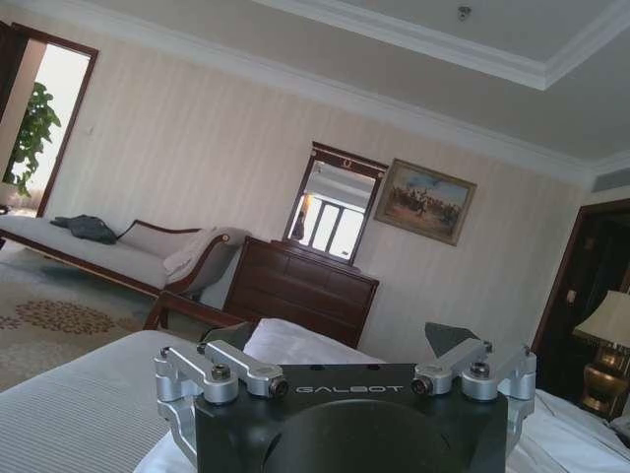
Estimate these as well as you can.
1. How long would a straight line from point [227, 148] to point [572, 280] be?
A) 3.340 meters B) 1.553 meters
A
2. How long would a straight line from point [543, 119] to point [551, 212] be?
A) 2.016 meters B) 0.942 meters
B
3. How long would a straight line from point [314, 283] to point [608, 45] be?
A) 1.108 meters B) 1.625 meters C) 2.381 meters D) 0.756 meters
C
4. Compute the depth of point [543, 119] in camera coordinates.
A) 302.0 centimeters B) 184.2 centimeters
A
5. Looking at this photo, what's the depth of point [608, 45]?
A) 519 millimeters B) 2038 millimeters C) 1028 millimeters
B
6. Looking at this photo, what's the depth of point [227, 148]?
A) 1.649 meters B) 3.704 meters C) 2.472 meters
B
